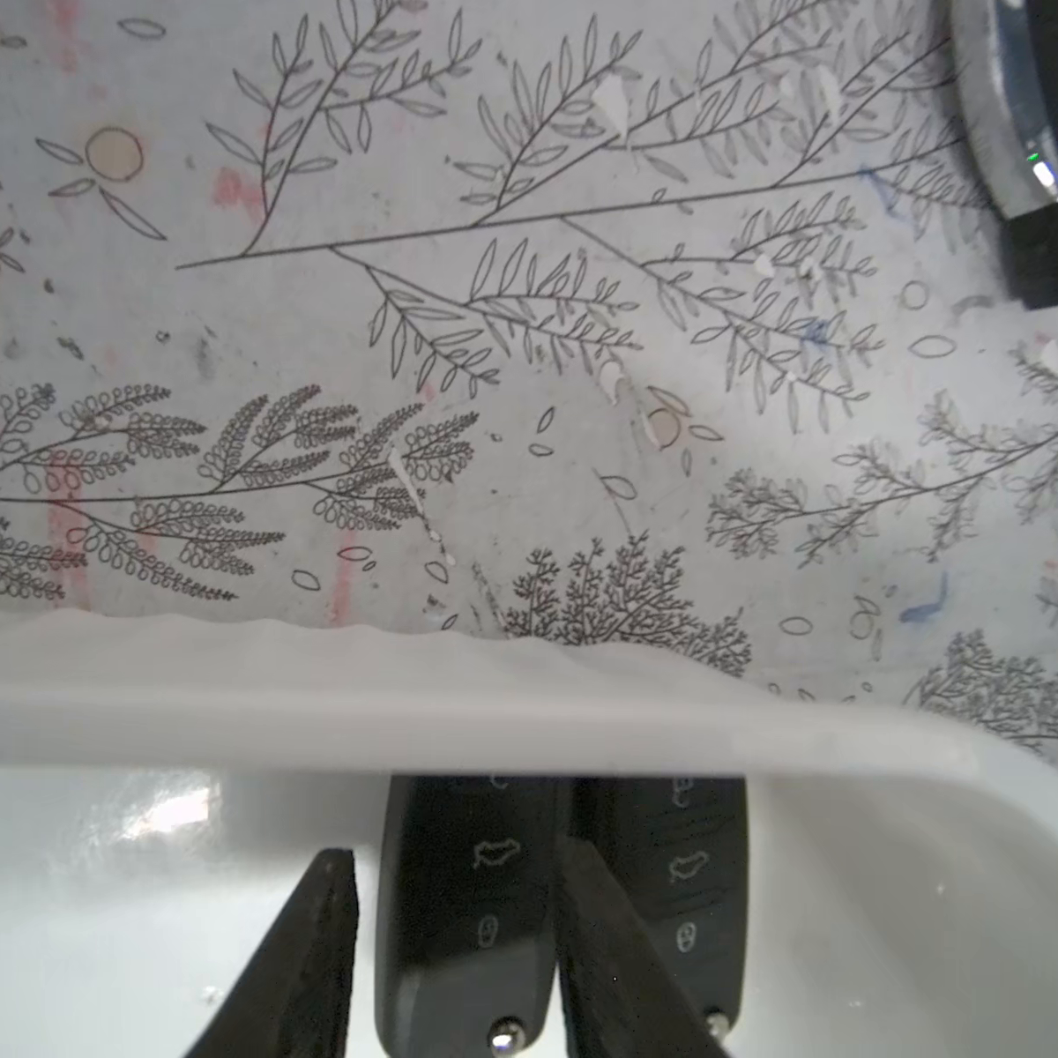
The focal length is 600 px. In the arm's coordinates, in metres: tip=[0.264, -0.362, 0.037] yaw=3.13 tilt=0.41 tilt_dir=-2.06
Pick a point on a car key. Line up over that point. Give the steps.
Car key: pixel (465, 908)
Where the gripper would land: (443, 861)
Offset right in the image ≈ 0.003 m
Offset up in the image ≈ -0.009 m
Image right, in the arm's axes = (cos(yaw), sin(yaw)) = (cos(3.13), sin(3.13)) = (-1.000, 0.012)
Image up, in the arm's axes = (-sin(yaw), cos(yaw)) = (-0.012, -1.000)
Move = offset right × image right + offset up × image up = 0.003 × (-1.000, 0.012) + (-0.009) × (-0.012, -1.000) = (-0.003, 0.009) m
New position = tip + move = (0.264, -0.362) + (-0.003, 0.009) = (0.261, -0.353) m
Length of the move = √((-0.003)² + 0.009²) = 0.009 m
Lined up to begin with (within 0.02 m)? 0.009 < 0.02, so yes
